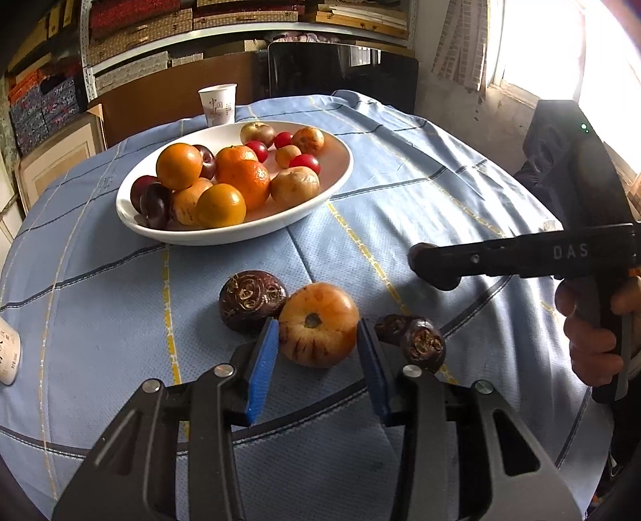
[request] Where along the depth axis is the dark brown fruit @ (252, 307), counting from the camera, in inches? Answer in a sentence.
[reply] The dark brown fruit @ (252, 307) is at a depth of 5.3 inches.
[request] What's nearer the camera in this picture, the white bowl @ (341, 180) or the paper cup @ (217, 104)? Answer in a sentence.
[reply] Between the paper cup @ (217, 104) and the white bowl @ (341, 180), the nearer to the camera turns out to be the white bowl.
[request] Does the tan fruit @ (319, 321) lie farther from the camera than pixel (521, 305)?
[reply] no
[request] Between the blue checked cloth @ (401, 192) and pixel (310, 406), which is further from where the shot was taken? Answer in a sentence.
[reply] In terms of distance to the camera, between pixel (310, 406) and the blue checked cloth @ (401, 192) the larger belongs to the blue checked cloth @ (401, 192).
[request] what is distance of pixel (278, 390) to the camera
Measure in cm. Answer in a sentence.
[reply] Along the camera's viewing axis, pixel (278, 390) is 12.4 centimeters out.
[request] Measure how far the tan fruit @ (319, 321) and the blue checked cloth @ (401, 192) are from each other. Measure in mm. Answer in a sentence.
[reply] The tan fruit @ (319, 321) and the blue checked cloth @ (401, 192) sit about 200 millimeters from each other.
